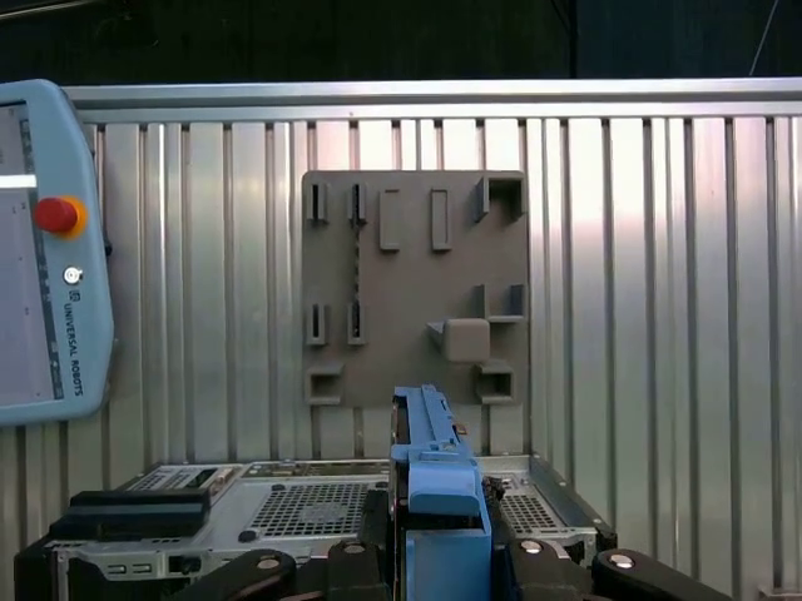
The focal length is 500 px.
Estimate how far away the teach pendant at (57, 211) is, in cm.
42.8
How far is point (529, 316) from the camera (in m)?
0.463
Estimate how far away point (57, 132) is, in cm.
41.8
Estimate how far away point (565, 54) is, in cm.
128.6
